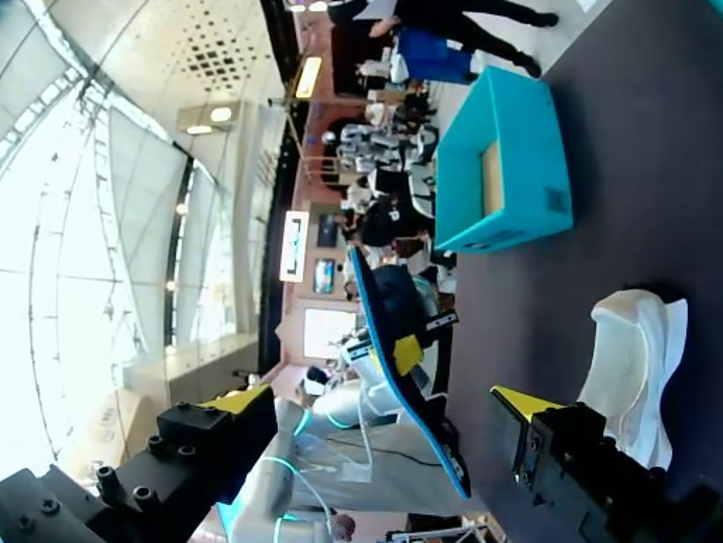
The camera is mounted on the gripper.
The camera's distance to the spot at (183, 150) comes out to 5.0m.
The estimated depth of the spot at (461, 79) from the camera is 2.6m.
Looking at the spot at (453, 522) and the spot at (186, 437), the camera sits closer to the spot at (186, 437).
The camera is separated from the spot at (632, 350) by 0.2m.
